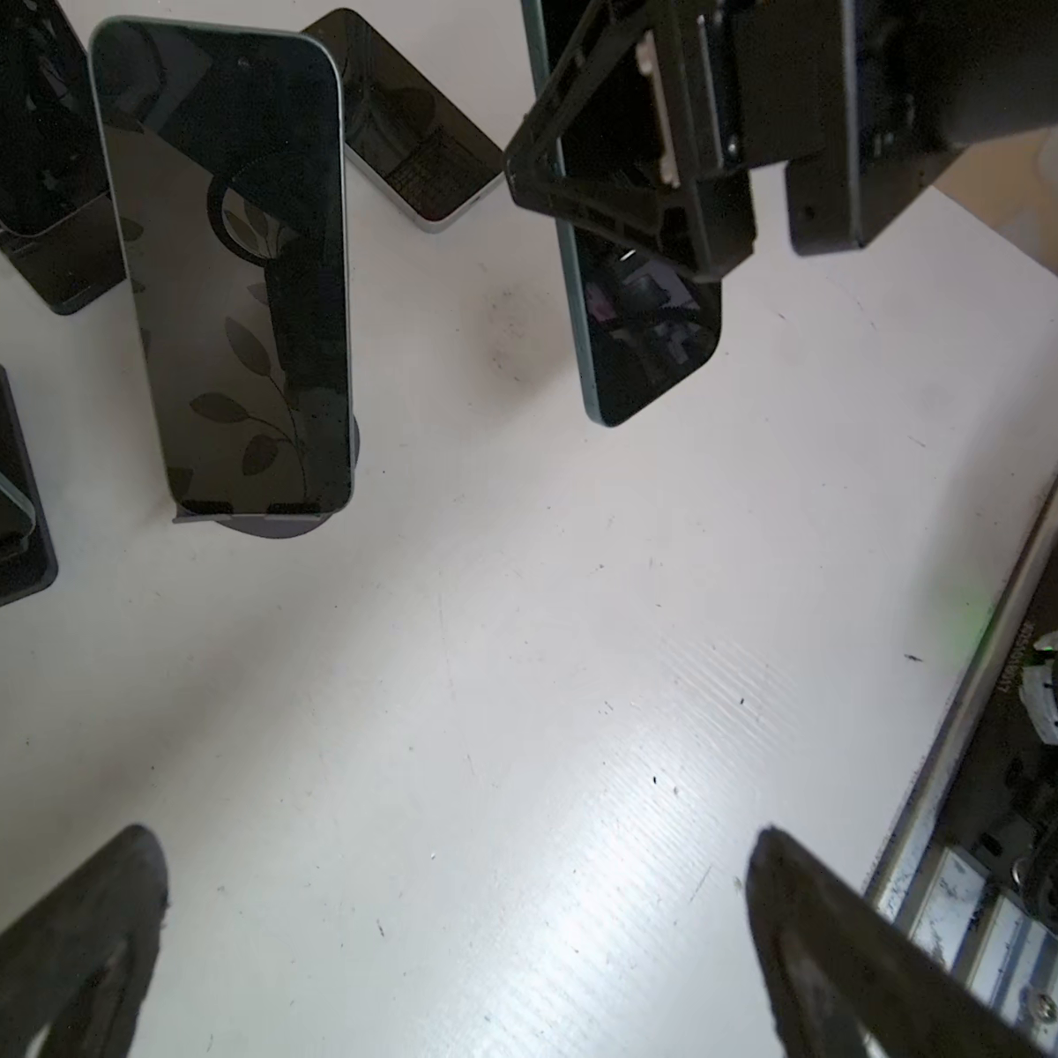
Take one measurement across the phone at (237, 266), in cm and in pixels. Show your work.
Physical size ≈ 7.1 cm
Edge pixels: (126, 271), (347, 262)
Size in the image = √((347 - 126)² + (271 - 262)²) = 221 px
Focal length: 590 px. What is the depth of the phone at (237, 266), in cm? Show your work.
Depth = focal length × physical size / size in the image = 590 × 7.1 / 221 = 19.0 cm
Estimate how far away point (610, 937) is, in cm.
25.1
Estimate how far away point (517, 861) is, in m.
0.255
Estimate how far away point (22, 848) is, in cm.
23.5
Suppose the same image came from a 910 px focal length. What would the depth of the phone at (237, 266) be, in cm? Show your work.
Depth = focal length × physical size / size in the image = 910 × 7.1 / 221 = 29.2 cm
